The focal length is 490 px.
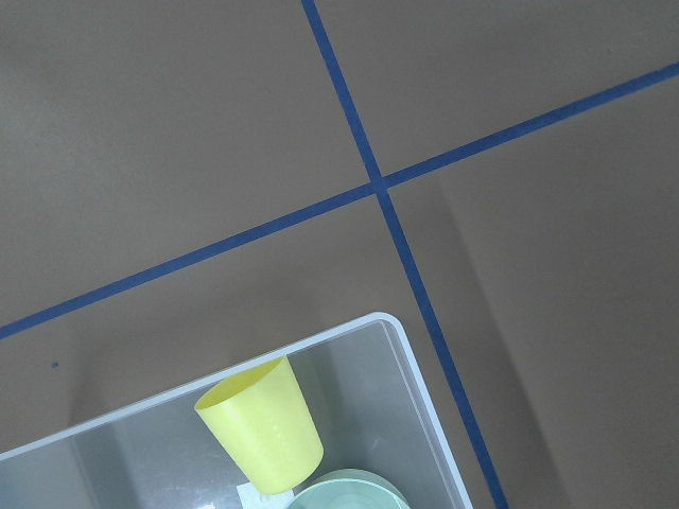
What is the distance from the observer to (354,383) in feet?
1.309

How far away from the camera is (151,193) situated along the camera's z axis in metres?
0.416

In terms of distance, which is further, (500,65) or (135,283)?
(135,283)

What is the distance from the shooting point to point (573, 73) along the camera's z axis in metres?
0.384

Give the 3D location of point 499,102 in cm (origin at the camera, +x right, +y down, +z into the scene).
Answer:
(12.6, -12.2, 38.9)

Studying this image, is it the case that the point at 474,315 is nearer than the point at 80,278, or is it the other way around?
the point at 474,315

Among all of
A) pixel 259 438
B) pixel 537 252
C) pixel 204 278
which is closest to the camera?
pixel 259 438

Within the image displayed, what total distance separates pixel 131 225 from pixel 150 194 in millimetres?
31

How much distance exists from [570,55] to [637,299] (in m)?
0.196

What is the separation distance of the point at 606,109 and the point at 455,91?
0.116 meters

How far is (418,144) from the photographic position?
39.5 centimetres

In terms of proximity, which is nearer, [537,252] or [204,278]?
[537,252]

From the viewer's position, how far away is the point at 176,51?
41.4 cm

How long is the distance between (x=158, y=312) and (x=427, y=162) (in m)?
0.254

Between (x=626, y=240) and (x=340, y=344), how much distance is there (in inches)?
9.33

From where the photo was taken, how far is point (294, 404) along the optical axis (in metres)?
0.358

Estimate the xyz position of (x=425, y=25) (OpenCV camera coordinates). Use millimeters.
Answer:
(69, -186, 395)

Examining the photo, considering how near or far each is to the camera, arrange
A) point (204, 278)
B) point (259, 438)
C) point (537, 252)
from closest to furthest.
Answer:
point (259, 438)
point (537, 252)
point (204, 278)

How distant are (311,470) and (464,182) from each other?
0.247 meters

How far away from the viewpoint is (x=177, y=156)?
1.358 ft

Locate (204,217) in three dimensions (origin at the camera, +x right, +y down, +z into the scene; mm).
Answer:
(-113, -33, 412)

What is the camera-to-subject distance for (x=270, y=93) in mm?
407

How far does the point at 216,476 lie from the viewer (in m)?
0.409
